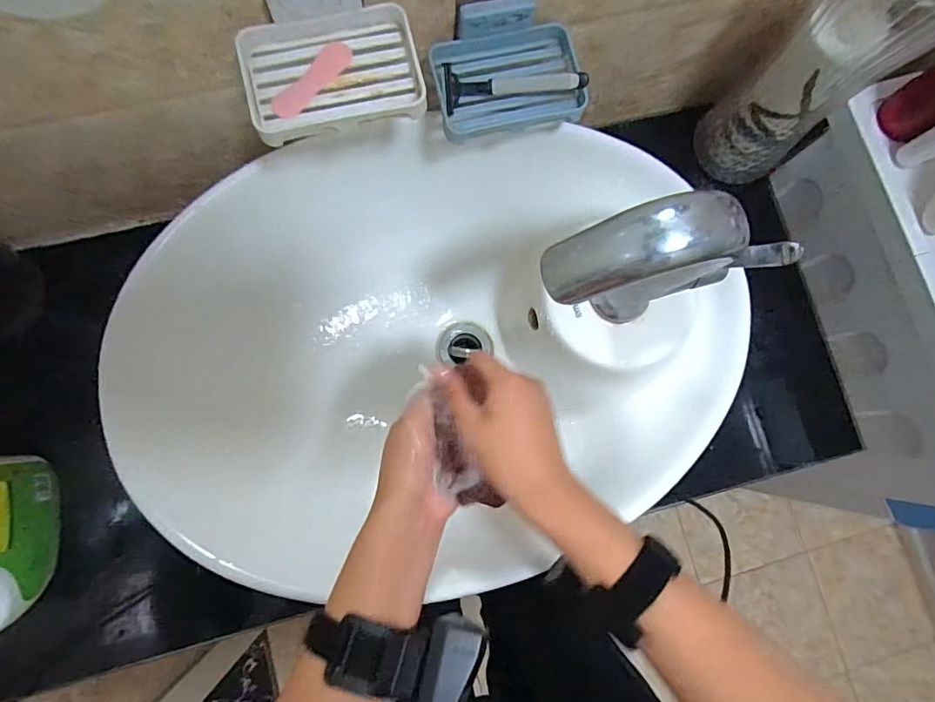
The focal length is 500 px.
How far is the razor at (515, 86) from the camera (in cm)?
42.7
